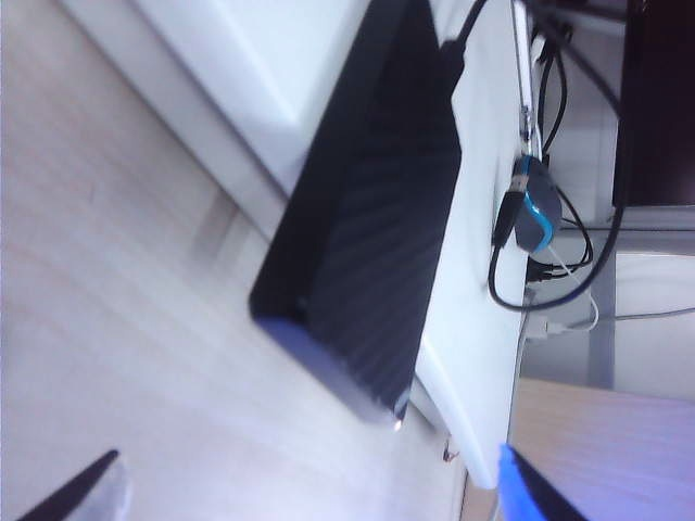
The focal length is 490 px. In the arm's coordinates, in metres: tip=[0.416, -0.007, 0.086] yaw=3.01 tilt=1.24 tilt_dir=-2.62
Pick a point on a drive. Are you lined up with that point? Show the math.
Drive: pixel (369, 232)
Going straight down, the gripper lands at: (52, 419)
Offset right in the picture ≈ 0.026 m
Offset up in the picture ≈ 0.049 m
Picture right, in the arm's axes = (cos(yaw), sin(yaw)) = (cos(3.01), sin(3.01)) = (-0.991, 0.131)
Picture up, in the arm's axes = (-sin(yaw), cos(yaw)) = (-0.131, -0.991)
Move = offset right × picture right + offset up × picture up = 0.026 × (-0.991, 0.131) + 0.049 × (-0.131, -0.991) = (-0.032, -0.045) m
Target = tip + move = (0.416, -0.007) + (-0.032, -0.045) = (0.384, -0.052) m
Distance to move = √((-0.032)² + (-0.045)²) = 0.055 m
Lined up (within 0.02 m)? 0.055 ≥ 0.02, so no
